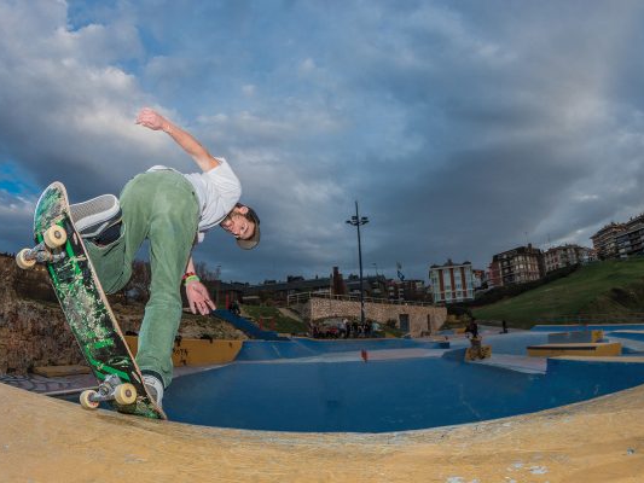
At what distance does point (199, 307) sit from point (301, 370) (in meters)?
8.90

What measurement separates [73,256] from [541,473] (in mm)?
2104

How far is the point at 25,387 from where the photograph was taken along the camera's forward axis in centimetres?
746

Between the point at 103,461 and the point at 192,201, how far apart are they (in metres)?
1.50

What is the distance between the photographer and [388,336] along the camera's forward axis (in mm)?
36522

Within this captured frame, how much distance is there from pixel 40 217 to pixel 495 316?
2440 inches

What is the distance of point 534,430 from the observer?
5.26ft

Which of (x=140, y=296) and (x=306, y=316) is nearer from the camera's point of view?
(x=140, y=296)

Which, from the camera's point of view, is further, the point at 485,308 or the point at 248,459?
the point at 485,308

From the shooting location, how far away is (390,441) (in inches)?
66.5

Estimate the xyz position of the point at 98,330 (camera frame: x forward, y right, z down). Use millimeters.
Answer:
(1988, -1120, 445)

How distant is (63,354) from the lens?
1004 centimetres

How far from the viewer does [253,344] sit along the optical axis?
17558 millimetres

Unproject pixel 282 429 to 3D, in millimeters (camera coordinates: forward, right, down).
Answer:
(5317, -532, 2490)

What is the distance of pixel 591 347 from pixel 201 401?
32.7 feet

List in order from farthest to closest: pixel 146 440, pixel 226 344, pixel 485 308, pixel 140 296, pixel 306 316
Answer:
pixel 485 308, pixel 306 316, pixel 140 296, pixel 226 344, pixel 146 440

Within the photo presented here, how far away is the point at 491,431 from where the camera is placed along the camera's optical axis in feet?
5.58

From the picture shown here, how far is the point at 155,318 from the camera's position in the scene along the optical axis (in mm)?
2149

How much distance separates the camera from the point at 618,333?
24.1 m

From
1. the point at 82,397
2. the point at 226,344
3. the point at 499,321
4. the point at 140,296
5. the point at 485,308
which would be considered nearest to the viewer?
the point at 82,397

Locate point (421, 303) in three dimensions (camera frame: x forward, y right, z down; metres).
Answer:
(55.70, 13.59, 8.58)

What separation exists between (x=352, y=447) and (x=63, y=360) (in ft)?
36.0

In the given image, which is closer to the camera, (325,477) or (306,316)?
(325,477)
